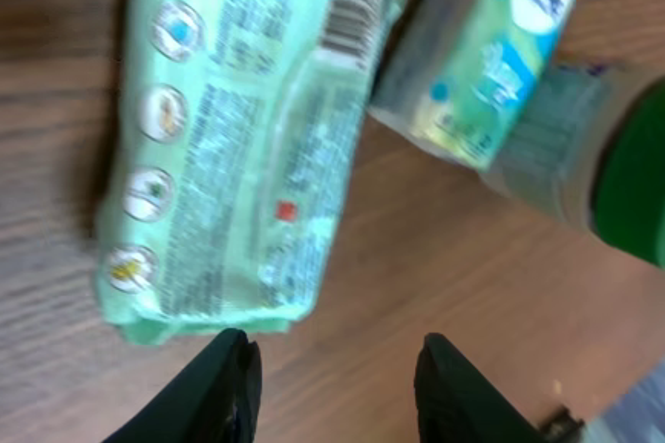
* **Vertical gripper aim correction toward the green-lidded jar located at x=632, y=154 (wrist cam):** up
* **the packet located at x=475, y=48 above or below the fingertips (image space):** above
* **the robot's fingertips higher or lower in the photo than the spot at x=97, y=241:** lower
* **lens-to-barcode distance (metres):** 0.138
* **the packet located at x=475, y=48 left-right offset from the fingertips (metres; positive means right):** 0.047
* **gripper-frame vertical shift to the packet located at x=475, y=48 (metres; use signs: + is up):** 0.040
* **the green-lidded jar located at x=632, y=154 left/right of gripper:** right
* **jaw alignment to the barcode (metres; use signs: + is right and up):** [0.006, 0.048]
